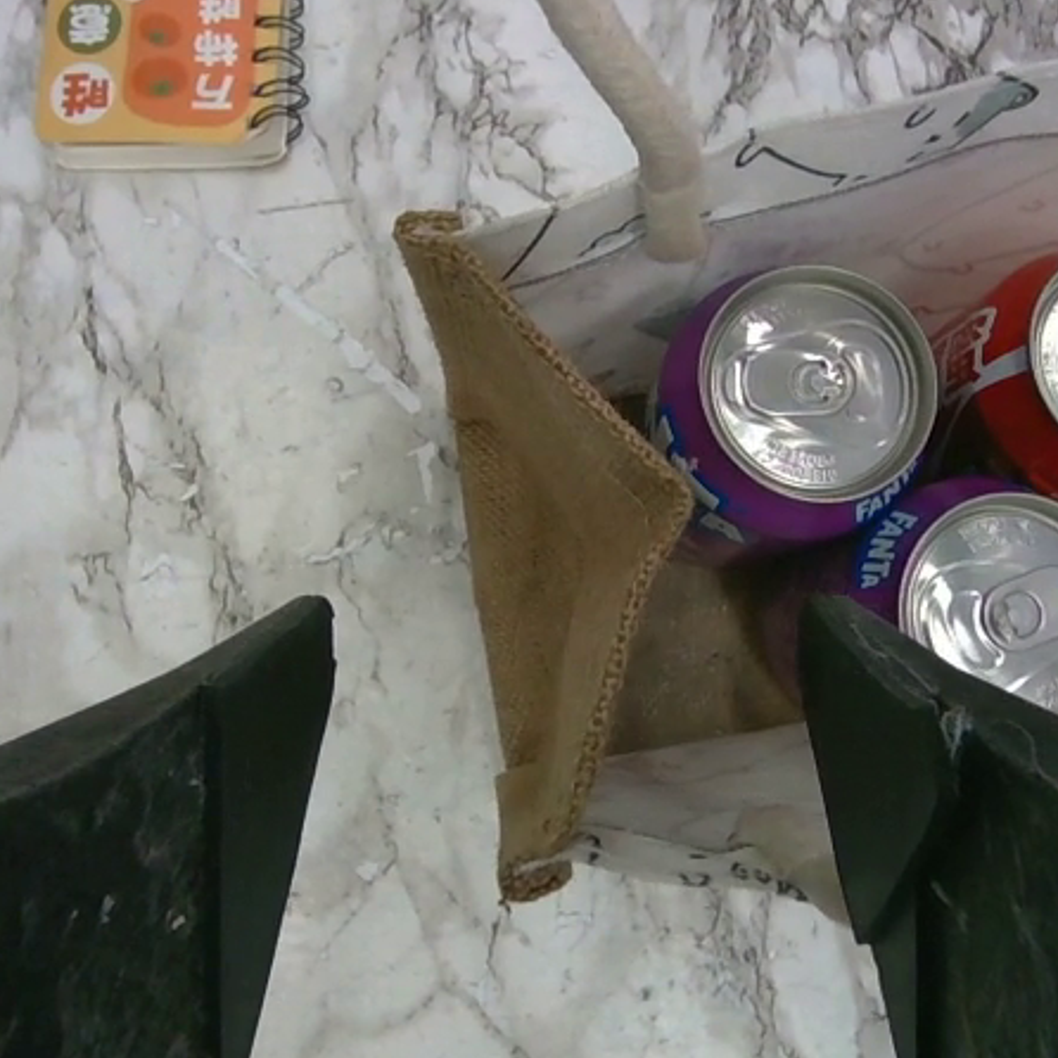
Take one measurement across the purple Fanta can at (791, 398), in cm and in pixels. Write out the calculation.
True span ≈ 6.0 cm
Endpoints: (761, 277), (827, 539)
Apparent span = √((827 − 761)² + (539 − 277)²) = 270 px
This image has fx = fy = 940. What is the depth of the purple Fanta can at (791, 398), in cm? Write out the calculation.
Distance = focal length × true span / apparent span = 940 × 6.0 / 270 = 20.9 cm
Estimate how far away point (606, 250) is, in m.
0.187
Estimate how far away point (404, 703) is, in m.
0.299
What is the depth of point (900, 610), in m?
0.200
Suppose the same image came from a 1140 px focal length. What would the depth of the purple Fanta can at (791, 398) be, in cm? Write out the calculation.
Distance = focal length × true span / apparent span = 1140 × 6.0 / 270 = 25.3 cm
